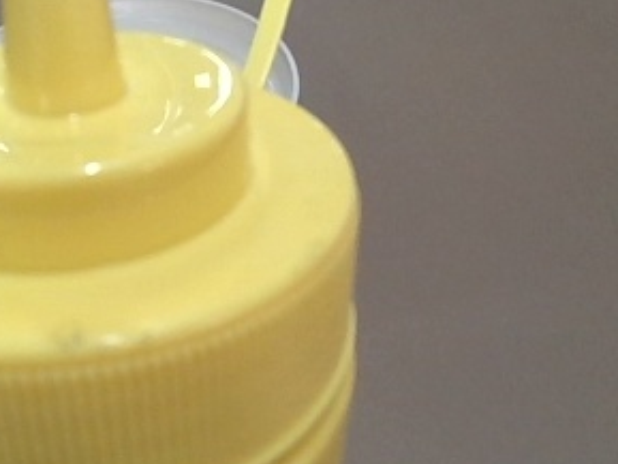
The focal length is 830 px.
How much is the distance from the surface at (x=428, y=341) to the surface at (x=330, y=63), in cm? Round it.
20 centimeters
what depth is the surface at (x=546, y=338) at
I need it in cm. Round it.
33 centimeters
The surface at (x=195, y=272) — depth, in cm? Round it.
7 centimeters
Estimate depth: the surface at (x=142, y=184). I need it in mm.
67 millimeters
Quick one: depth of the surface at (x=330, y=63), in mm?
465 millimeters
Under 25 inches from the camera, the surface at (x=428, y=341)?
yes
